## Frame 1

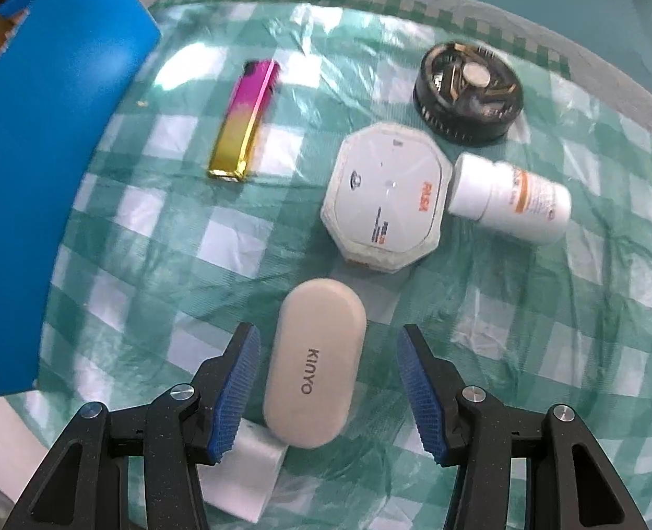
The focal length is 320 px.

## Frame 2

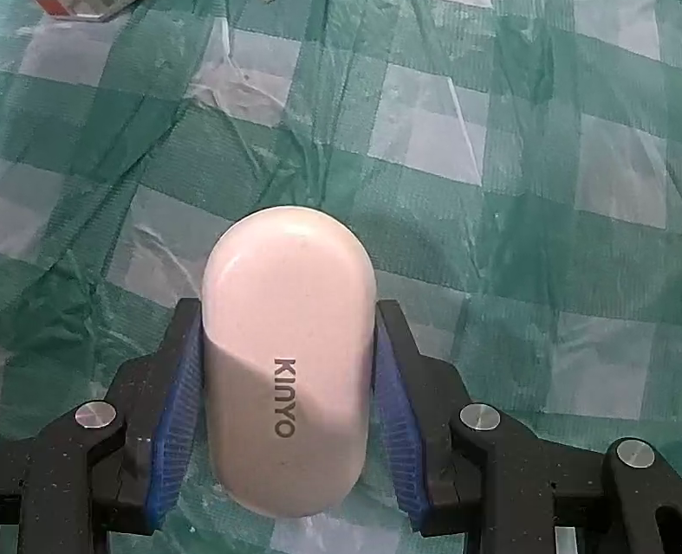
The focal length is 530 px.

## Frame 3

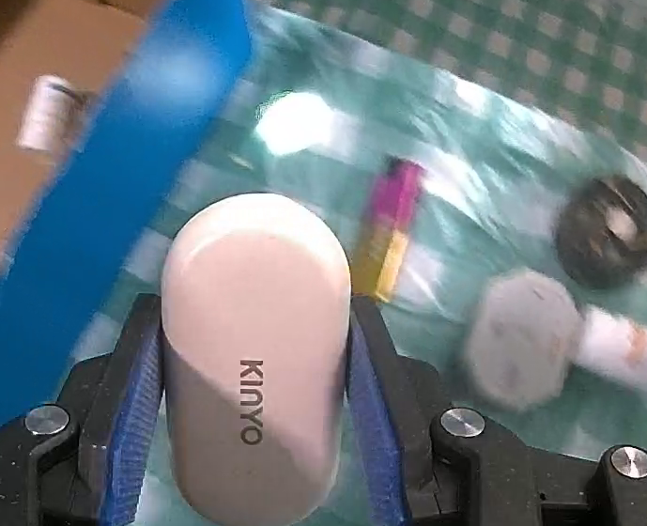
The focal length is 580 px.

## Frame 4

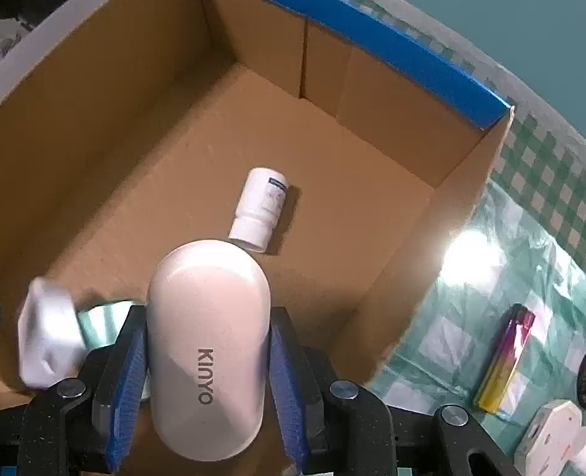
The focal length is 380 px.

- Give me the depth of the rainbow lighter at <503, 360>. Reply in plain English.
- Its depth is about 0.231 m.
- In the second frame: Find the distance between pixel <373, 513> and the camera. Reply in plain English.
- Close to 0.140 m.
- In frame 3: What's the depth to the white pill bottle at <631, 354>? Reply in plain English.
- Approximately 0.256 m.
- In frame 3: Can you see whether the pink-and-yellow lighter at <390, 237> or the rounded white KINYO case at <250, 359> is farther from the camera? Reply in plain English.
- The pink-and-yellow lighter is the farther one.
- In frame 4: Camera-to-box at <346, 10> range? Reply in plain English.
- It's 0.176 m away.
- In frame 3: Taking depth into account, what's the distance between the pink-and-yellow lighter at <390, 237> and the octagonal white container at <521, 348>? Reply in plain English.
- About 0.089 m apart.
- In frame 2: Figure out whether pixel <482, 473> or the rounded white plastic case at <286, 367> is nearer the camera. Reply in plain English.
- Pixel <482, 473> is closer to the camera.
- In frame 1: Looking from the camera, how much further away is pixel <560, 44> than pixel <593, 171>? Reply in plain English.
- By about 0.304 m.
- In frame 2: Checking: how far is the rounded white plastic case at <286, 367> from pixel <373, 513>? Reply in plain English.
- They're about 0.064 m apart.
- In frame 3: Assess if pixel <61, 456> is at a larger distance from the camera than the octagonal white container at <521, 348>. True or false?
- false
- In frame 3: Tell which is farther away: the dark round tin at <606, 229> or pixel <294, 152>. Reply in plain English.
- The farther one is pixel <294, 152>.
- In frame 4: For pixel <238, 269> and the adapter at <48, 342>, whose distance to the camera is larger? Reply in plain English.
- The adapter at <48, 342> sits farther back.
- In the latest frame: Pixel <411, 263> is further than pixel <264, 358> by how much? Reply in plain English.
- I'd say 0.078 m.
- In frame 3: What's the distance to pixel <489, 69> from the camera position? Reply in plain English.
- 0.714 m.
